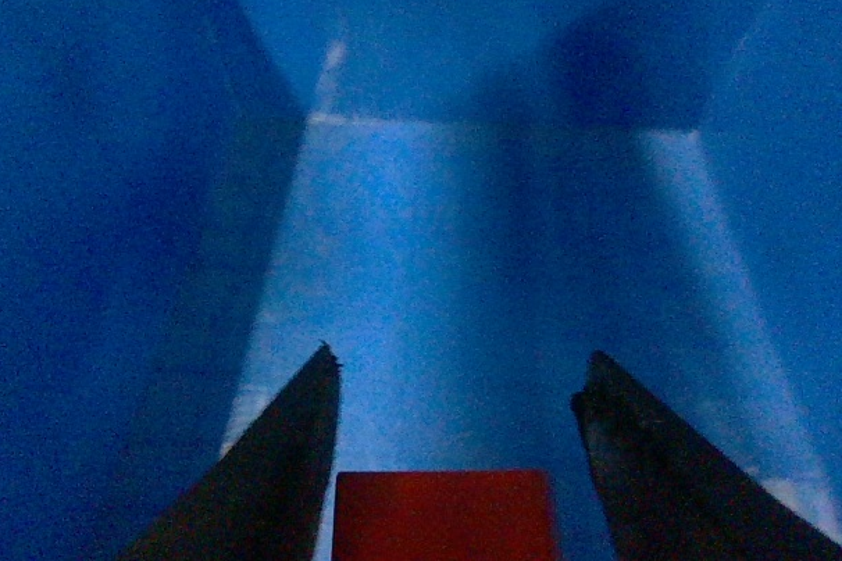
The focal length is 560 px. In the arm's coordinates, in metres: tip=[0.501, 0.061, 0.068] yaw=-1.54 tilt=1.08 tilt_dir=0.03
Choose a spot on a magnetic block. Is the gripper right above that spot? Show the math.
Magnetic block: at (446, 514)
Where the gripper would land: (434, 491)
Error right in the picture ≈ -0.004 m
Error up in the picture ≈ -0.025 m
Picture right, in the arm's axes = (cos(yaw), sin(yaw)) = (cos(-1.54), sin(-1.54)) = (0.031, -1.000)
Picture up, in the arm's axes = (-sin(yaw), cos(yaw)) = (1.000, 0.031)
Move = error right · picture right + error up · picture up = -0.004 · (0.031, -1.000) + (-0.025) · (1.000, 0.031) = (-0.025, 0.003) m
Goal = tip + move = (0.501, 0.061) + (-0.025, 0.003) = (0.476, 0.064) m
Distance to move = √((-0.025)² + 0.003²) = 0.025 m
Lined up (within 0.02 m)? 0.025 ≥ 0.02, so no
